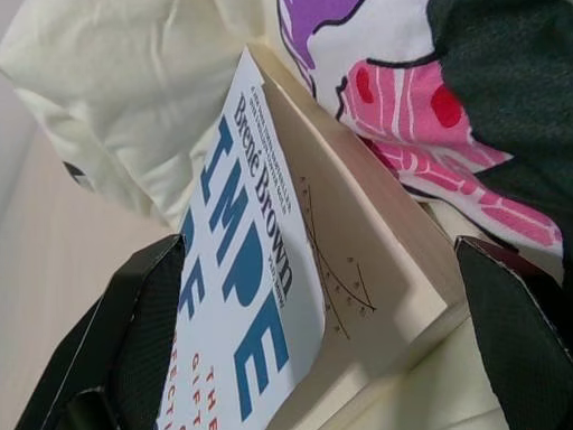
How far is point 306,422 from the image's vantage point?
15.5 centimetres

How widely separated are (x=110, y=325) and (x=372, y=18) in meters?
0.09

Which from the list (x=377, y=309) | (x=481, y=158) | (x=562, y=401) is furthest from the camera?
(x=377, y=309)

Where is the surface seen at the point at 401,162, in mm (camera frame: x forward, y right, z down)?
(149, 38, -17)

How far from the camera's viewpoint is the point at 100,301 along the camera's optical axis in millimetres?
79

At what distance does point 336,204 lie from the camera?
0.488 feet

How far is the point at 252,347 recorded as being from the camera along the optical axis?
0.14 metres

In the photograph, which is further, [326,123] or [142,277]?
[326,123]

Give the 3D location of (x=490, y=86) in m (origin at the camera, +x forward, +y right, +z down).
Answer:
(0.084, 0.039, -0.024)

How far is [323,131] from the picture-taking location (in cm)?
15.9

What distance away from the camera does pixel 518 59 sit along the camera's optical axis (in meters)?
0.08

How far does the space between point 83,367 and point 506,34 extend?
0.288ft

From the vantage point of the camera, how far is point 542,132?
0.08m

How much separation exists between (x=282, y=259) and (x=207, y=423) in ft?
0.26

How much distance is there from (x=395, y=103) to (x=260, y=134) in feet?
0.18

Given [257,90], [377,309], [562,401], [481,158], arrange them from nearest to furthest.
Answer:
[562,401], [481,158], [377,309], [257,90]

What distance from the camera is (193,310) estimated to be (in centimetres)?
19.9

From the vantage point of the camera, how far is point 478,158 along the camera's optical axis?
0.10m

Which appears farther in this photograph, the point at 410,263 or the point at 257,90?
the point at 257,90

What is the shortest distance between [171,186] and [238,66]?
87 millimetres

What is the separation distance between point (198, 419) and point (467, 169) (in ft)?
0.45

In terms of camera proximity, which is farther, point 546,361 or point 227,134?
point 227,134

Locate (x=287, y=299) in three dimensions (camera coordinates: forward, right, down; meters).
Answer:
(0.122, 0.000, 0.023)
